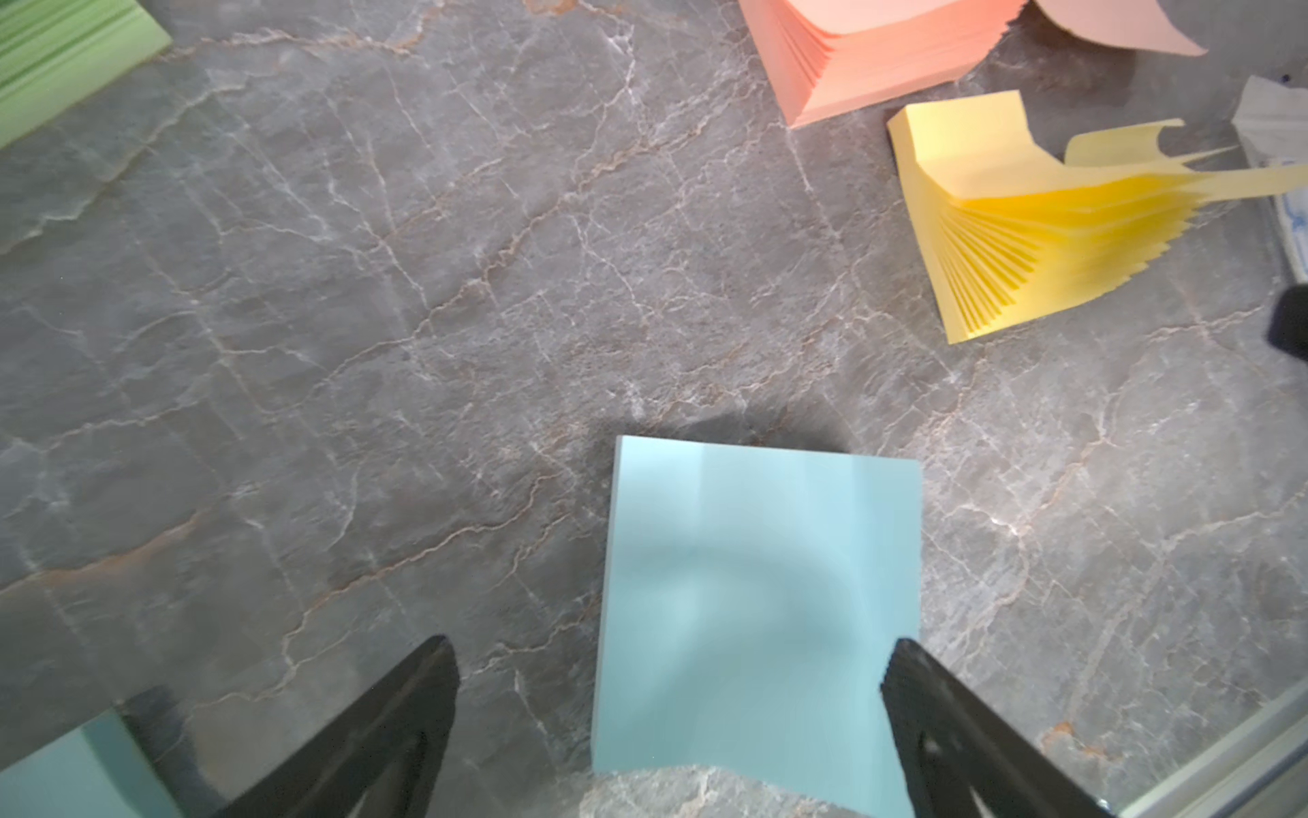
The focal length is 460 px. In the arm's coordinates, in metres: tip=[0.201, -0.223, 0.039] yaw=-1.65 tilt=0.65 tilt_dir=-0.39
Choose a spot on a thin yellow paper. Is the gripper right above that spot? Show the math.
Thin yellow paper: pixel (1037, 231)
Going straight down, the gripper lands at: (652, 641)
Offset right in the image ≈ 0.109 m
Offset up in the image ≈ 0.100 m
Image right, in the arm's axes = (cos(yaw), sin(yaw)) = (cos(-1.65), sin(-1.65)) = (-0.079, -0.997)
Image up, in the arm's axes = (-sin(yaw), cos(yaw)) = (0.997, -0.079)
Move = offset right × image right + offset up × image up = 0.109 × (-0.079, -0.997) + 0.100 × (0.997, -0.079) = (0.091, -0.117) m
Target = tip + move = (0.201, -0.223) + (0.091, -0.117) = (0.292, -0.340) m
Distance to move = √(0.091² + (-0.117)²) = 0.148 m
Lined up (within 0.02 m)? 0.148 ≥ 0.02, so no
